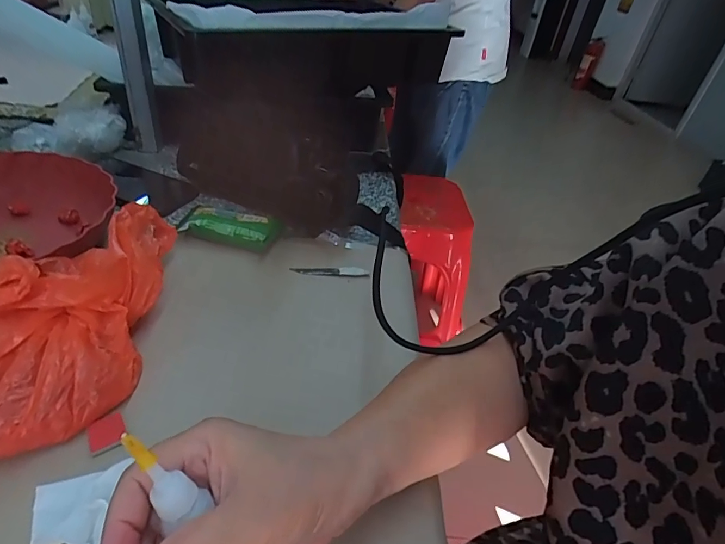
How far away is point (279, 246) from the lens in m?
0.467

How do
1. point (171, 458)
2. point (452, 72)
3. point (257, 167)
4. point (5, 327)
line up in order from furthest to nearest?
point (452, 72)
point (257, 167)
point (5, 327)
point (171, 458)

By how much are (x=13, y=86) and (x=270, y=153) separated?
26.13 inches

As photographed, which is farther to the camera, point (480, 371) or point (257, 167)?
point (257, 167)

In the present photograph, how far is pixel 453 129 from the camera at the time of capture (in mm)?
1270

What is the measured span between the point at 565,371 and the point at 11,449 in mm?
352

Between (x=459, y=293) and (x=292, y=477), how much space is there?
43.12 inches

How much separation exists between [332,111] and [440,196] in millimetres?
508

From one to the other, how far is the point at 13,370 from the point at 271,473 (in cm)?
20.5

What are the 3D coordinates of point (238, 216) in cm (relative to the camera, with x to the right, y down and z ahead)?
(-14.1, -6.3, 48.0)

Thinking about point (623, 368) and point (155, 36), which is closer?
point (623, 368)

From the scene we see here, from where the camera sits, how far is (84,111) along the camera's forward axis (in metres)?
0.605

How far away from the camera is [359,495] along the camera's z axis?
211 millimetres

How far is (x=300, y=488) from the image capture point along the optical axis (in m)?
0.190

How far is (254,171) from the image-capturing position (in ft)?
1.829

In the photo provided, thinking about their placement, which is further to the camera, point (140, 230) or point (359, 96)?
point (359, 96)

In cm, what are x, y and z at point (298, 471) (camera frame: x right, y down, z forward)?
(-3.0, 9.1, 19.6)

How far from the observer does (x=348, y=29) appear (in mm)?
656

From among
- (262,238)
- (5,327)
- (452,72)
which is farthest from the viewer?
(452,72)

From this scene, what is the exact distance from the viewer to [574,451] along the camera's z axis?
257mm

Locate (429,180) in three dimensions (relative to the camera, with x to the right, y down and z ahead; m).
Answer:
(0.188, -0.263, 1.258)

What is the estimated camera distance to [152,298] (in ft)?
1.183

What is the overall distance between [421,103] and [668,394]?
38.40 inches
